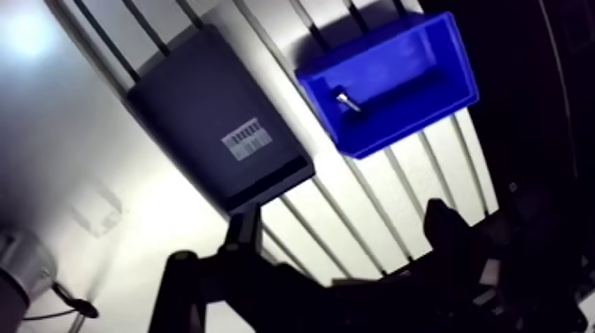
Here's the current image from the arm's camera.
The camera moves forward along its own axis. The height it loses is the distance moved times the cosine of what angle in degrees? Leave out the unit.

29

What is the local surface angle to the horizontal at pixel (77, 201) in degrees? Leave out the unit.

0

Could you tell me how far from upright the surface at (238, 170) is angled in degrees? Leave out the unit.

88

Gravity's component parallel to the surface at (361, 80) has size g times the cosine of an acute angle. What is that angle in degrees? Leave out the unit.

89

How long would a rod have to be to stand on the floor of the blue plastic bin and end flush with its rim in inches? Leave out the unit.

2.7

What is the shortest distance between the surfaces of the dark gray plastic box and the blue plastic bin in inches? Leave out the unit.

1.4

